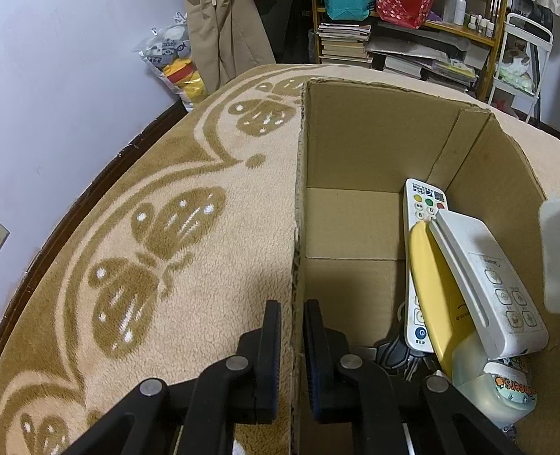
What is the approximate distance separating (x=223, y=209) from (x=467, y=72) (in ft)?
3.459

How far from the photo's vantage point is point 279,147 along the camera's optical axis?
311 millimetres

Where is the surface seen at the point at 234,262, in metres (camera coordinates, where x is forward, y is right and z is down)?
(0.229, -0.038, 0.029)

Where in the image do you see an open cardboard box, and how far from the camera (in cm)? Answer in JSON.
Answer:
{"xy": [384, 144], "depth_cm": 19.1}

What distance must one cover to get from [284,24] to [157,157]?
37.51 inches

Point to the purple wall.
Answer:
(45, 77)

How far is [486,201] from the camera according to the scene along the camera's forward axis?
0.162m

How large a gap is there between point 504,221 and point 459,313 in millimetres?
69

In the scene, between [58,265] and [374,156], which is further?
[58,265]

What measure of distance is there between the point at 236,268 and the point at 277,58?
104.3 cm

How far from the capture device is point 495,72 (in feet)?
2.112

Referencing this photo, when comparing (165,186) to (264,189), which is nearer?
(264,189)

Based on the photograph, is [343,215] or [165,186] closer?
[343,215]

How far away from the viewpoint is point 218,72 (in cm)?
92.5

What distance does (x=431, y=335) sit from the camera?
138 millimetres

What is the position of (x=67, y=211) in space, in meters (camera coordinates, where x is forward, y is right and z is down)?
(0.835, -0.808, -0.068)

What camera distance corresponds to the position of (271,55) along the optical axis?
2.995ft

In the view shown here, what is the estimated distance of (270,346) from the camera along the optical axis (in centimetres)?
8.4

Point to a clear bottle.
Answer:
[493,385]

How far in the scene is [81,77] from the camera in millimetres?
680
